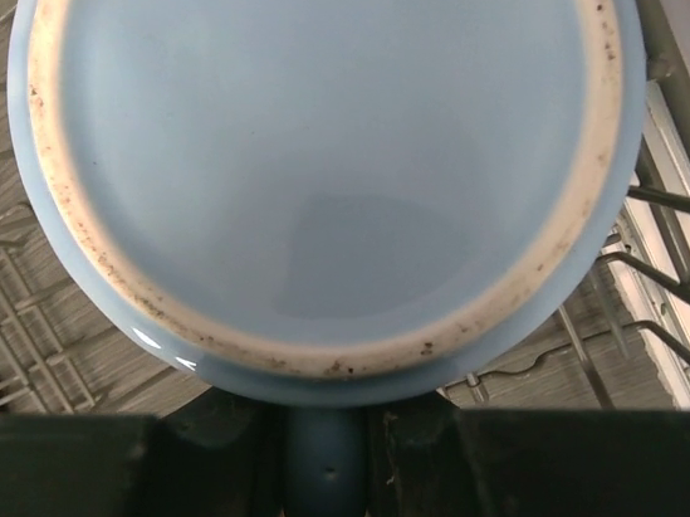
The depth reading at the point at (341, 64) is 7.6 cm.
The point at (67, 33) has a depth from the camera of 7.7 cm.
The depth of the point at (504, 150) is 7.6 cm.
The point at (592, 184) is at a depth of 7.6 cm.
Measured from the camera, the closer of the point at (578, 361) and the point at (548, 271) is the point at (548, 271).
